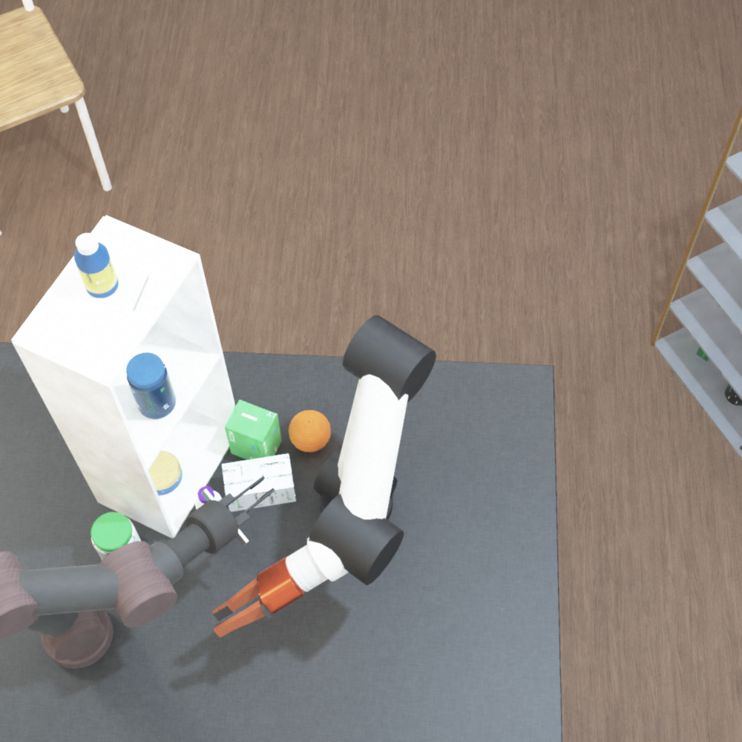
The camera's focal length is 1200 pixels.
Prompt: depth of the bottle at 95,267
Give it in m. Digits only.
Response: 1.77

Prompt: Give an estimate of the distance between the bottle at 95,267 and the can at 165,473. Give it in m. Digits only.
Response: 0.66

Prompt: Say how far the box at 251,472 is from the jar at 150,385. Give it in m. Digits only.
Response: 0.38

Prompt: Find the difference in distance from the camera, the box at 251,472 versus the jar at 150,385. Give it in m. Digits only.
Response: 0.31

Prompt: depth from camera for the can at 165,473
Give it in m. Digits only.
Response: 2.32

Prompt: In terms of depth, which comes first from the camera: the spot at pixel 208,447 or the spot at pixel 165,386?
Response: spot at pixel 165,386

Prompt: How far is the spot at pixel 260,449 from me, looking through this camera? Give it in m. Digits only.
Response: 2.30

